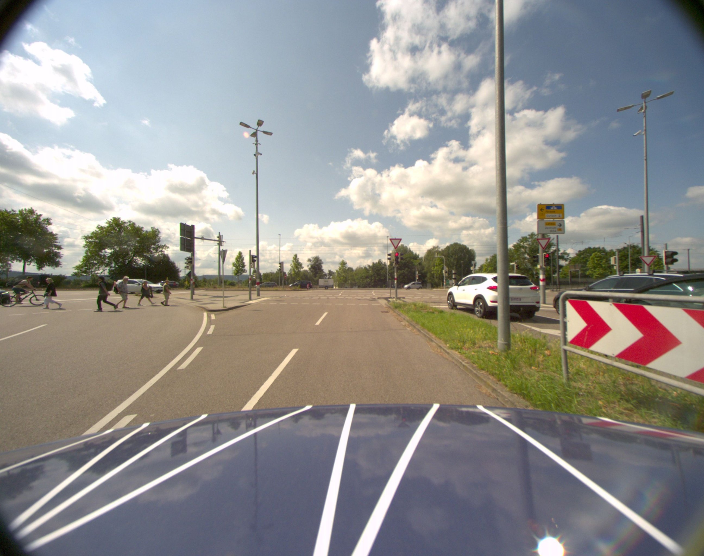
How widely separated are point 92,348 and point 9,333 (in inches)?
196

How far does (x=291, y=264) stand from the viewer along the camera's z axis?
57961 mm

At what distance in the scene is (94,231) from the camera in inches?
1855

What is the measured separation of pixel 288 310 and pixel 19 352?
847 cm

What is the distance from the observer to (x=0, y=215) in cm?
5085

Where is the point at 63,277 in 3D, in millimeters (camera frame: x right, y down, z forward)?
(-60414, -617, 51531)

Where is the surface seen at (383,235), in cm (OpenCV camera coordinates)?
(202, -301, 1632)

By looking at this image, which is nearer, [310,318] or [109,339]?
[109,339]

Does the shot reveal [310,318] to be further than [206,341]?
Yes

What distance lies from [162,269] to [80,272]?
15551 millimetres

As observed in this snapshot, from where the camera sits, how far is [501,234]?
4.31 metres

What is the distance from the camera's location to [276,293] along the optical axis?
25.7 m

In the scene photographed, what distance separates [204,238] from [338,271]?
37.0 m

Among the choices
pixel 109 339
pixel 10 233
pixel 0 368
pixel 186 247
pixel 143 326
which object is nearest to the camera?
pixel 0 368

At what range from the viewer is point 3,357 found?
221 inches

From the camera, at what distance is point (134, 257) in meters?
53.4

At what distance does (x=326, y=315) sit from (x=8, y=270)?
283 feet

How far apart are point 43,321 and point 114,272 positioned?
5540 centimetres

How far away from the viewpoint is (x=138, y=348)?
614 cm

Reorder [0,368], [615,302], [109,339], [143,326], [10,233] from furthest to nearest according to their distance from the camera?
[10,233] → [143,326] → [109,339] → [0,368] → [615,302]

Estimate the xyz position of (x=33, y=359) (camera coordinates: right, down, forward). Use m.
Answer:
(-7.00, 1.72, 5.40)

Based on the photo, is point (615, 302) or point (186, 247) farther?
point (186, 247)

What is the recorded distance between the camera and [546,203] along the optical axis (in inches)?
596
